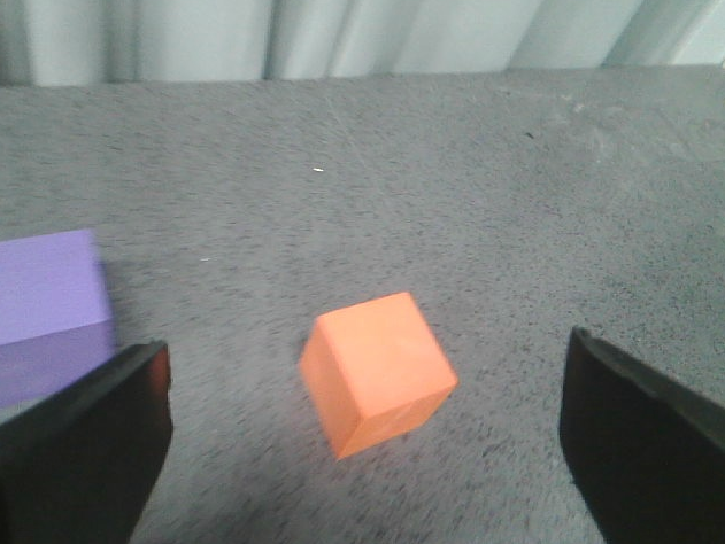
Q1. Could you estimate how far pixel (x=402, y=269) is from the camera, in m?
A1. 0.422

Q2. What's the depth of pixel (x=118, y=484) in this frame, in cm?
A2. 8.3

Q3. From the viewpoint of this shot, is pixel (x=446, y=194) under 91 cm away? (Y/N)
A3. Y

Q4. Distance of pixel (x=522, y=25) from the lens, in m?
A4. 0.609

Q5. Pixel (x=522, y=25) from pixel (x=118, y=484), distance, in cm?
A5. 64.1

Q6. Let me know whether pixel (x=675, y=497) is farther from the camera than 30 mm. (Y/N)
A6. Y

